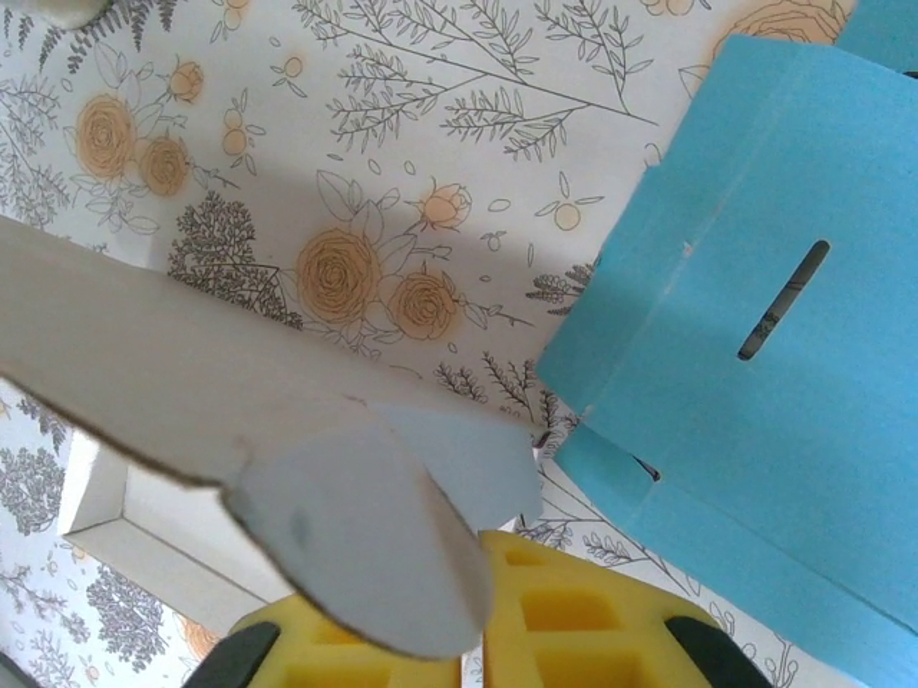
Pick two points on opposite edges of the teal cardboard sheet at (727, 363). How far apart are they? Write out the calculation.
Physical size ≈ 17.4 cm
Endpoints: (727, 42), (727, 596)
Size in the image = 596 - 42 = 554 px
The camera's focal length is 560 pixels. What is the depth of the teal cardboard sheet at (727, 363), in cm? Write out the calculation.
Distance from the camera = focal length * physical size / size in the image = 560 * 17.4 / 554 = 17.6 cm
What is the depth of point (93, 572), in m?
0.307
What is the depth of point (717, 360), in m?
0.169
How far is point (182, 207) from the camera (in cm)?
25.9
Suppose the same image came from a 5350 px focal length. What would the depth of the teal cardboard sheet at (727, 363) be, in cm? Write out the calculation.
Distance from the camera = focal length * physical size / size in the image = 5350 * 17.4 / 554 = 168.0 cm
